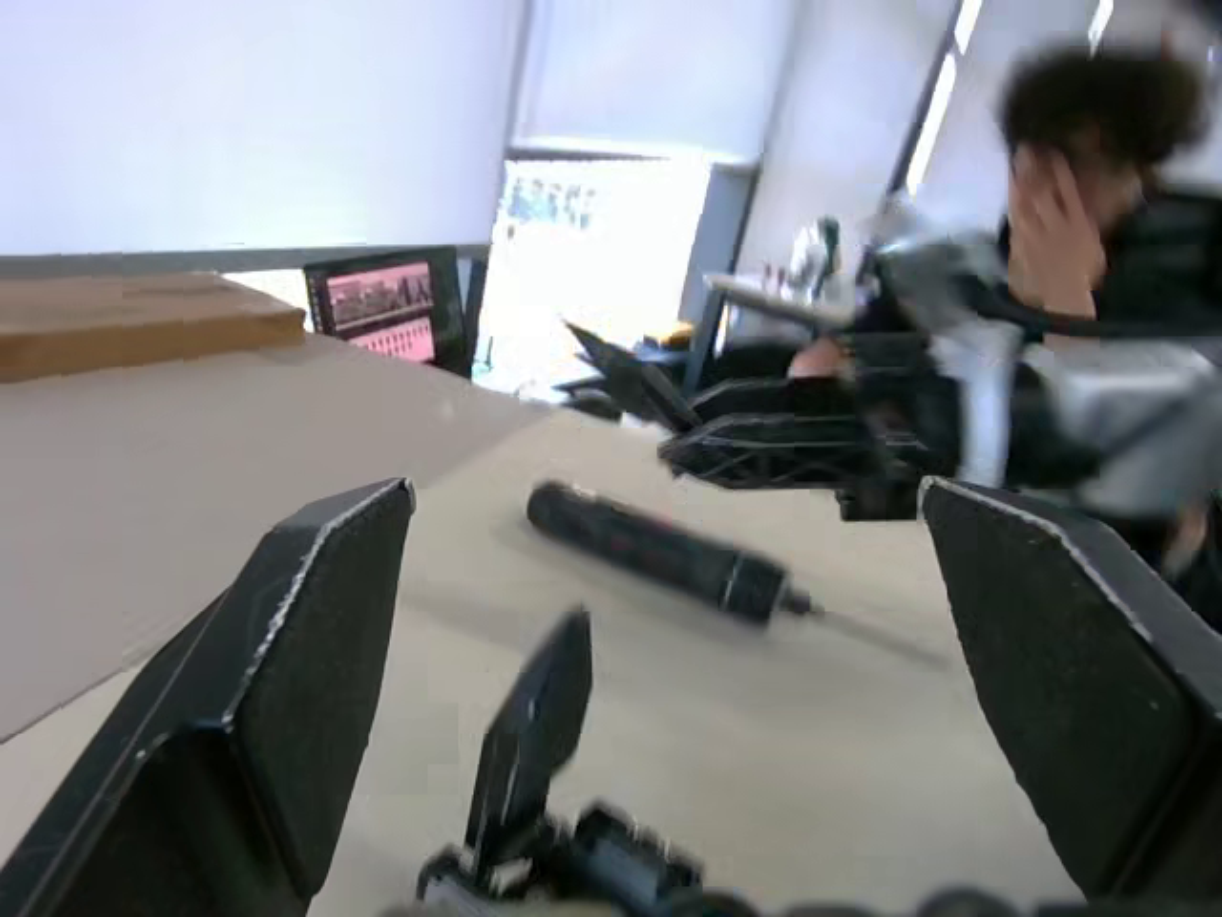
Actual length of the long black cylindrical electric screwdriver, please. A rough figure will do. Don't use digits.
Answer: nineteen centimetres
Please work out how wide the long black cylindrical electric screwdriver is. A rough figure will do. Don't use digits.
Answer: three centimetres
